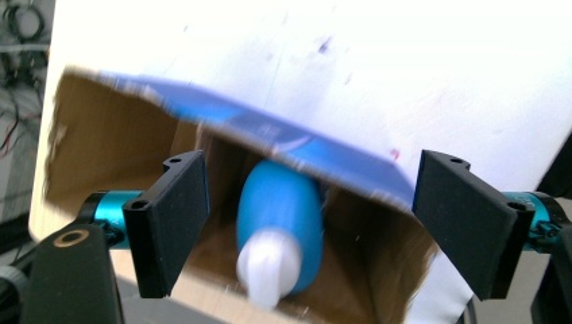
(1) Which is the more faraway one, the surface at (367, 273) or the surface at (14, 203)? Answer in a sentence.
Solution: It would be the surface at (14, 203).
(2) Which is the more faraway one, the surface at (157, 93) or the surface at (300, 257)? Answer in a sentence.
Solution: It would be the surface at (157, 93).
(3) Which is the more faraway one, the surface at (269, 78) or the surface at (306, 301)? Answer in a sentence.
Solution: It would be the surface at (269, 78).
(4) How far does the camera sit from the surface at (399, 38) in cm? No need to be exact. Answer in a sentence.
Solution: I'd say 30 cm.
(5) Please compute the straight-line distance between the surface at (157, 93) and the surface at (399, 38). Answer in cm. No need to be exact. Answer in a sentence.
Solution: They're about 24 cm apart.
(6) How far is the surface at (367, 273) from the surface at (306, 301) in cm? No need to be exact. Tell me briefly.
Solution: Estimated: 8 cm.
